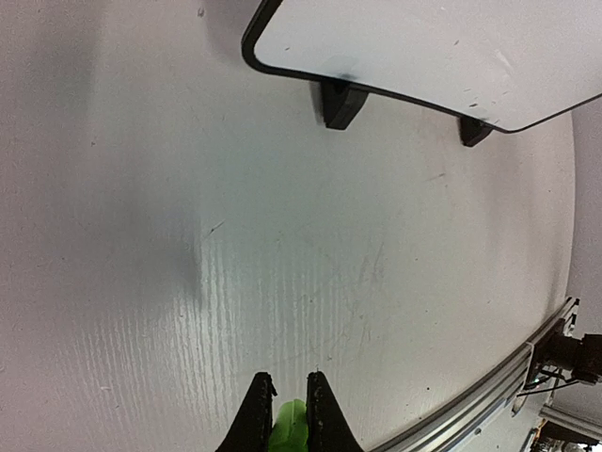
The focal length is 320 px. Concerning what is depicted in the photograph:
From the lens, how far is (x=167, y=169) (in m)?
0.148

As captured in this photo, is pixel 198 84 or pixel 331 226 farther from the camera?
pixel 331 226

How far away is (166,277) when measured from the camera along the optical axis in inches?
5.93

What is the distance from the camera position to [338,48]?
0.449 feet

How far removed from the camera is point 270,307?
0.179 m

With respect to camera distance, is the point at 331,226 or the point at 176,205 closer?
the point at 176,205

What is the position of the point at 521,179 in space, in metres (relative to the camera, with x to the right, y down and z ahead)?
(0.292, -0.052, 0.335)

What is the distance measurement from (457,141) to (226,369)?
0.258 m

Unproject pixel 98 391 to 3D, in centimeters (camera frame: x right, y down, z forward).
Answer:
(-10.4, 9.2, 13.3)

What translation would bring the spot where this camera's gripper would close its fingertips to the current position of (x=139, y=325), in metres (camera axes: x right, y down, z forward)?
(-0.078, 0.002, 0.051)

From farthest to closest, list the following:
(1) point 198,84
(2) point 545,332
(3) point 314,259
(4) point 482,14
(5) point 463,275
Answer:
1. (2) point 545,332
2. (5) point 463,275
3. (3) point 314,259
4. (1) point 198,84
5. (4) point 482,14

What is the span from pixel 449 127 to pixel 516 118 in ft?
0.246

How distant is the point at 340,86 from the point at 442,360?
267mm

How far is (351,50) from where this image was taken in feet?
0.456

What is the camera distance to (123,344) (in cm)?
14.1

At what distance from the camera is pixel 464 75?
0.167 metres

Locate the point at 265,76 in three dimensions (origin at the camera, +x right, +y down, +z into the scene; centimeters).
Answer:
(-1.5, -8.1, 16.8)

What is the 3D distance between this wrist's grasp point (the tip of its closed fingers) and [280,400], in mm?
115

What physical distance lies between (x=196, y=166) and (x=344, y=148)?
93 millimetres

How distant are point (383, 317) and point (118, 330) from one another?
0.177m

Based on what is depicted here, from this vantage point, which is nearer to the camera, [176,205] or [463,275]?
[176,205]

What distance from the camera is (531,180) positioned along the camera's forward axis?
35.7cm

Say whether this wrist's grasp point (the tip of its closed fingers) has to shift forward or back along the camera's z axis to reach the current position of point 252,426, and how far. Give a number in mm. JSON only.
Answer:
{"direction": "back", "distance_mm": 30}

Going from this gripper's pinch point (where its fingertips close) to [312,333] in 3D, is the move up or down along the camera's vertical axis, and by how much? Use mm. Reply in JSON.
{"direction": "down", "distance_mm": 20}

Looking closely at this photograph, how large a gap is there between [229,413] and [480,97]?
27.7 cm

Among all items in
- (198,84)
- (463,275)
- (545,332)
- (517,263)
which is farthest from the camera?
(545,332)

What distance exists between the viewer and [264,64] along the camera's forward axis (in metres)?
0.142
